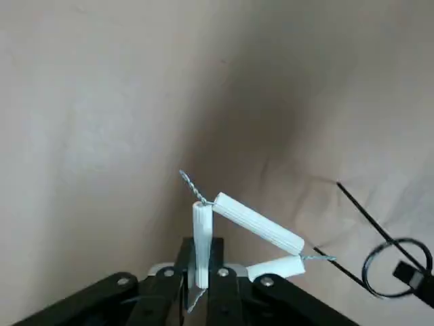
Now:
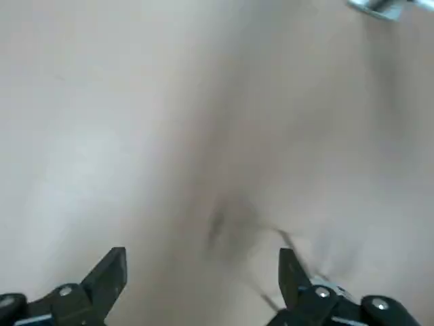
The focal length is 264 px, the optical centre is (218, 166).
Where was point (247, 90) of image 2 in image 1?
[295, 19]
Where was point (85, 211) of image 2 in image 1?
[113, 167]
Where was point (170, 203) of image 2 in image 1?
[206, 156]
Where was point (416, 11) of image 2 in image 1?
out of view
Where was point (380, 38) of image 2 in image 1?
out of view
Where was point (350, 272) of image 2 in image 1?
[394, 224]
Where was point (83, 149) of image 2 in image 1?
[104, 97]
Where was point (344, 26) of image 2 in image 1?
out of view
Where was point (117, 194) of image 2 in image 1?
[147, 148]
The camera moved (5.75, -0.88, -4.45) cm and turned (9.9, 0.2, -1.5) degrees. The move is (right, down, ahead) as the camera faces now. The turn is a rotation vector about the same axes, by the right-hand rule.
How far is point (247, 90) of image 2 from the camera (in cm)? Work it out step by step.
In image 1: (295, 19)
Lens distortion: small
Without the rotation = (295, 19) rotated by (-9.9, -0.2, 1.5) degrees = (291, 76)
Parallax in x = 291 - 247 = 44 px
Pixels from centre = 291 - 218 = 73 px
Depth = (focal length · move right - pixels from centre · move ahead) / parallax = (264 · 5.75 - 73 · (-4.45)) / 44 = (1518 - (-324.85)) / 44 = 1842.85 / 44 = 41.9 cm
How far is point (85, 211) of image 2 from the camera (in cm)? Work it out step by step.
In image 1: (113, 167)
Lens distortion: small
Without the rotation = (113, 167) rotated by (-9.9, -0.2, 1.5) degrees = (110, 210)
Parallax in x = 110 - 85 = 25 px
Pixels from centre = 110 - 218 = -108 px
Depth = (focal length · move right - pixels from centre · move ahead) / parallax = (264 · 5.75 - (-108) · (-4.45)) / 25 = (1518 - 480.6) / 25 = 1037.4 / 25 = 41.5 cm
